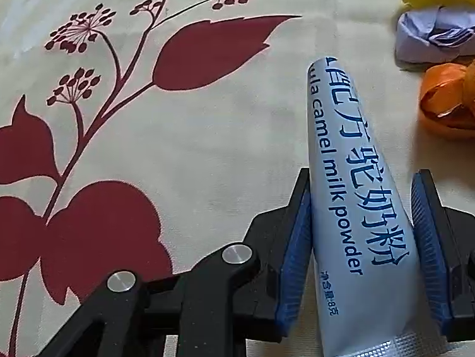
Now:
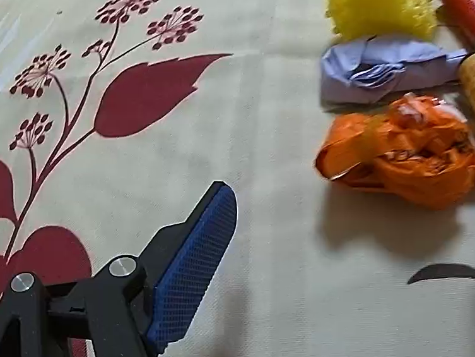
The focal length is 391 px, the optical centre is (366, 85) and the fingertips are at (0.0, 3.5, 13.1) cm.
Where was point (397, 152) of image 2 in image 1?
out of view
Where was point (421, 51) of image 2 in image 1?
out of view
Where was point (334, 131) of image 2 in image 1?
[430, 78]
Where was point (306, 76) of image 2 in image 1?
[379, 39]
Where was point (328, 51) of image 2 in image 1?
[401, 16]
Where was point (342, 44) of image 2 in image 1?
[415, 11]
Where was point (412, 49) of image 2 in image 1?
out of view
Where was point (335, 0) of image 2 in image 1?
out of view
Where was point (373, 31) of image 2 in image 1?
[441, 1]
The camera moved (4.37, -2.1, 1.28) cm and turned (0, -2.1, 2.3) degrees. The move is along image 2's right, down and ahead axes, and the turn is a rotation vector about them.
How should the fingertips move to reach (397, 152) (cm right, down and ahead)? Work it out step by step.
In image 1: out of view, so can't triangulate
Depth by eye ≈ 12.9 cm
Right of the camera = (x - centre x) × depth / focal length = (397 - 366) × 12.9 / 391 = 1.0 cm
Down from the camera = (y - centre y) × depth / focal length = (152 - 85) × 12.9 / 391 = 2.2 cm
From the fingertips = (right, down, depth) - fingertips = (1.0, 2.2, 12.9) - (0.0, 3.5, 13.1) = (1.0, -1.3, -0.2) cm
Between the fingers? maybe
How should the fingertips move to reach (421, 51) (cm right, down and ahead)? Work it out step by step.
In image 1: out of view, so can't triangulate
Depth by eye ≈ 17.9 cm
Right of the camera = (x - centre x) × depth / focal length = (421 - 366) × 17.9 / 391 = 2.5 cm
Down from the camera = (y - centre y) × depth / focal length = (51 - 85) × 17.9 / 391 = -1.6 cm
From the fingertips = (right, down, depth) - fingertips = (2.5, -1.6, 17.9) - (0.0, 3.5, 13.1) = (2.5, -5.1, 4.8) cm
Between the fingers? no
